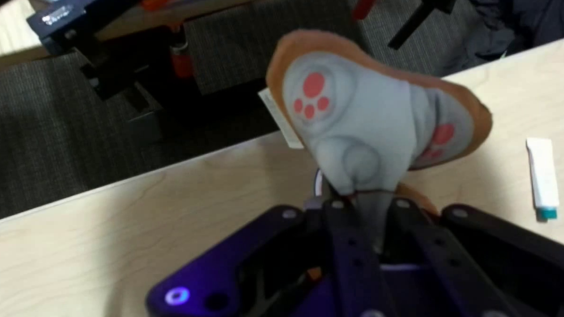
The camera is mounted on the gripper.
- depth to point (543, 143): 0.303 m.
- depth at point (13, 125): 0.983 m.
- measured depth of point (138, 68): 0.345 m.
- nearer to lens (point (473, 14) / point (111, 139)): Point (111, 139).
- which nearer point (381, 43) vs point (173, 246): Point (173, 246).
